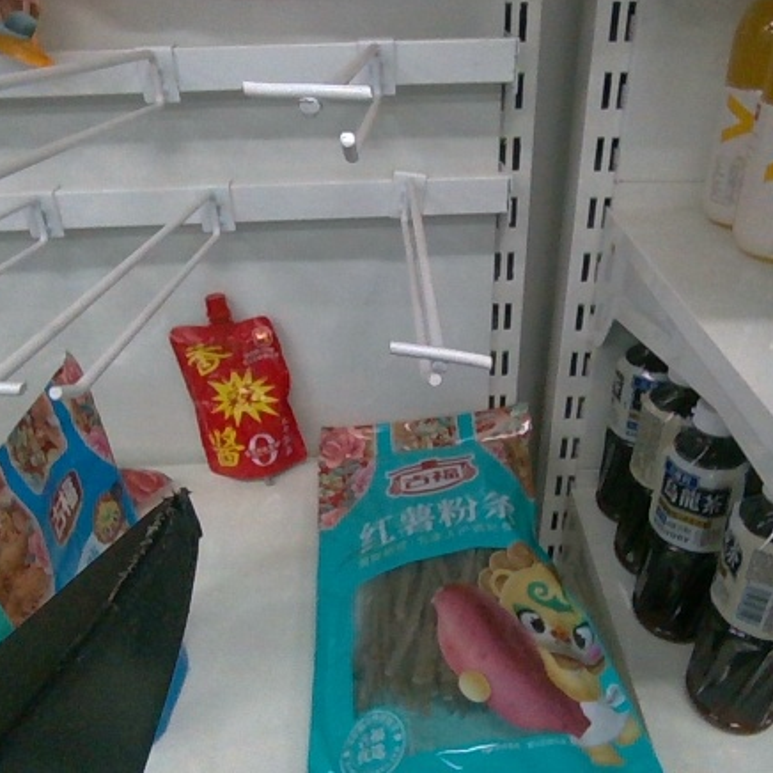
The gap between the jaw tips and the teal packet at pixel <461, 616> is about 39.5 cm.
